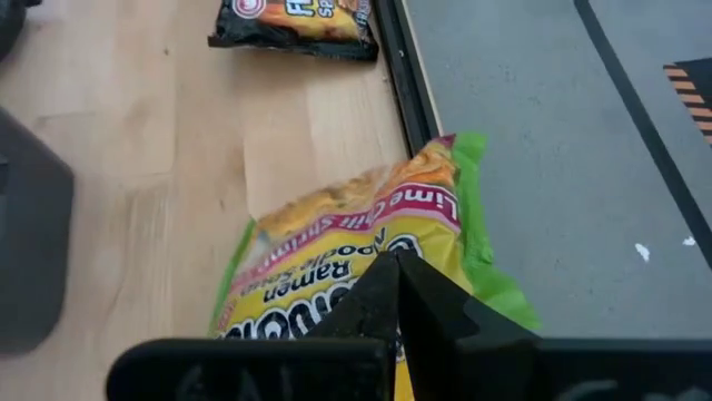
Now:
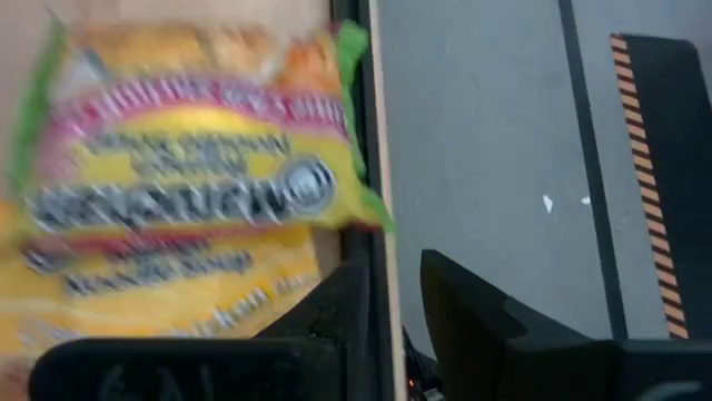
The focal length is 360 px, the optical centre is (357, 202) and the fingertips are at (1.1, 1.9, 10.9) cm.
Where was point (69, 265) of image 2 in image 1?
out of view
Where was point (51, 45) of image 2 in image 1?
[245, 237]
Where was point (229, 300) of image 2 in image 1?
out of view
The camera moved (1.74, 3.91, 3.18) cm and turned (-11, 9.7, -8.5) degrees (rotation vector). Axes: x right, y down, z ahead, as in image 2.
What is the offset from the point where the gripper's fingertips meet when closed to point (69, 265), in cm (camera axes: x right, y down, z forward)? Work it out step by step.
Same point in image 1: out of view, so can't triangulate
Depth by eye ≈ 13.3 cm
Right of the camera ≈ -10.8 cm
Down from the camera ≈ 2.4 cm
Offset = (right, down, depth) − fingertips = (-10.8, 2.4, 13.3) − (1.1, 1.9, 10.9) = (-11.9, 0.5, 2.4) cm
Would the fingertips close on that exact spot? no
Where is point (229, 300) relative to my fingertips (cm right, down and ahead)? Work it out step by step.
Same point in image 1: out of view, so can't triangulate
Depth by eye ≈ 14.2 cm
Right of the camera = (x − centre x) × depth / focal length = (229 − 357) × 14.2 / 360 = -5.0 cm
Down from the camera = (y − centre y) × depth / focal length = (300 − 202) × 14.2 / 360 = 3.9 cm
Offset = (right, down, depth) − fingertips = (-5.0, 3.9, 14.2) − (1.1, 1.9, 10.9) = (-6.1, 2.0, 3.3) cm
Would the fingertips close on that exact spot? no
